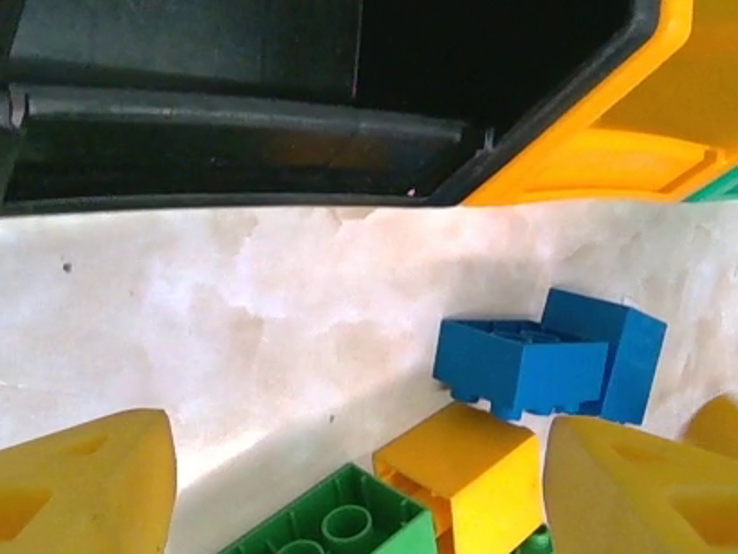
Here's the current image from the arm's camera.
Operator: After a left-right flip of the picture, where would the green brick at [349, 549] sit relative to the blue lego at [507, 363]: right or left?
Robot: right
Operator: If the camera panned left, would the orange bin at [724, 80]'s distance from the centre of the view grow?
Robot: yes
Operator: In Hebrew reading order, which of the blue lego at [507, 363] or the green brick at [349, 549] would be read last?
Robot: the green brick
